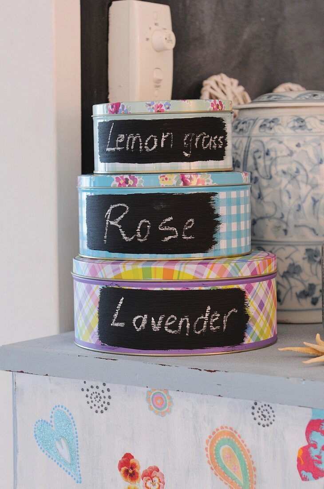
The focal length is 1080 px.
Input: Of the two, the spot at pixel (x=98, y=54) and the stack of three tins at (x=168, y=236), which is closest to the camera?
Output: the stack of three tins at (x=168, y=236)
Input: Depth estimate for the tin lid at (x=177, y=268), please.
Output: 1.05 m
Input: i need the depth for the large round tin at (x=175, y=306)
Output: 1.05 m
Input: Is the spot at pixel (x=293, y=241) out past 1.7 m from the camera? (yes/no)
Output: no
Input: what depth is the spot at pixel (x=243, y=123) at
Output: 1.24 m
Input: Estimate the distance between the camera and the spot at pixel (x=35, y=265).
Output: 1.25 m
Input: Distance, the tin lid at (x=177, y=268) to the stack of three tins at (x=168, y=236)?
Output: 0.03 m
